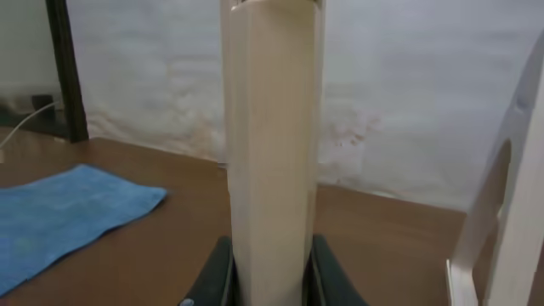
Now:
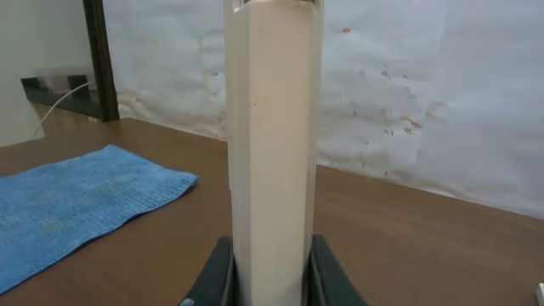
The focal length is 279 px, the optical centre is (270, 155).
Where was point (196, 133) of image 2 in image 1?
[167, 150]
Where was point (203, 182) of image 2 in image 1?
[173, 196]
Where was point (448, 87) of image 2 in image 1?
[382, 105]
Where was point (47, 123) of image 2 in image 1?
[8, 146]
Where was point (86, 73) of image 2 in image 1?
[51, 93]
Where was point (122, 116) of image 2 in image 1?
[92, 136]
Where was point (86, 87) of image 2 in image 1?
[52, 108]
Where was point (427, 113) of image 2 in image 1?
[368, 128]
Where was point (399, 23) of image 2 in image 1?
[340, 52]
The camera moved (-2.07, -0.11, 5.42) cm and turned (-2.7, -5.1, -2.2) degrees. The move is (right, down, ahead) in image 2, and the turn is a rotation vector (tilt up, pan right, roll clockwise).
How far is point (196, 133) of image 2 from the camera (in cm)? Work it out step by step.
Same point in image 1: (167, 150)
Lens distortion: small
Corrected for the turn = (167, 150) rotated by (2.7, 5.1, 2.2) degrees = (195, 134)
Parallax in x = 195 − 196 = -1 px, too small to triangulate
Estimated depth ≈ 72.1 cm
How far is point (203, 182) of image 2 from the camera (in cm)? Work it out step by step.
Same point in image 1: (173, 196)
Lens distortion: small
Corrected for the turn = (173, 196) rotated by (2.7, 5.1, 2.2) degrees = (199, 179)
Parallax in x = 199 − 203 = -4 px, too small to triangulate
Estimated depth ≈ 48.4 cm
